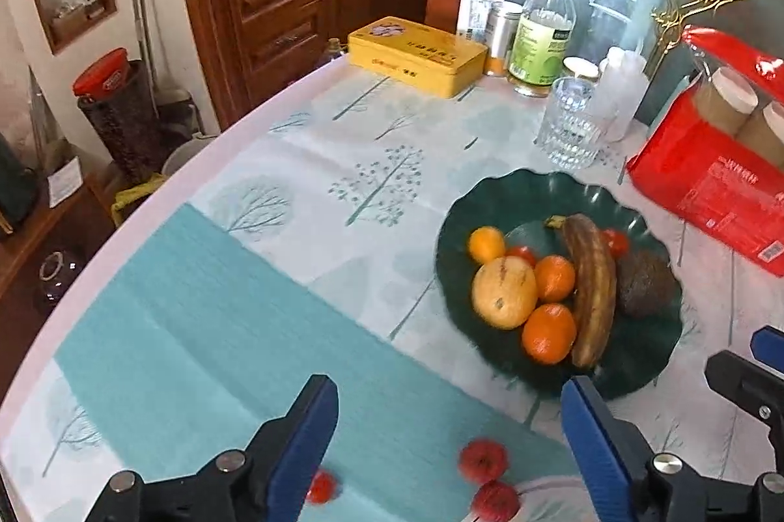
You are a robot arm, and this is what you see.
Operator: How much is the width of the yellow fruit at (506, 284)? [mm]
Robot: Maybe 50 mm.
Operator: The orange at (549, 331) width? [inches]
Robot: Somewhere near 1.6 in.
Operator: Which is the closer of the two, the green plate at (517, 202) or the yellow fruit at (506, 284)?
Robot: The yellow fruit is nearer.
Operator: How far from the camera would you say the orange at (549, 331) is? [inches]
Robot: It's roughly 11.4 in from the lens.
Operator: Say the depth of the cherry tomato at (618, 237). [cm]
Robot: Roughly 36.5 cm.
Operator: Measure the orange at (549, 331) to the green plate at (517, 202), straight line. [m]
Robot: Looks like 0.156 m.
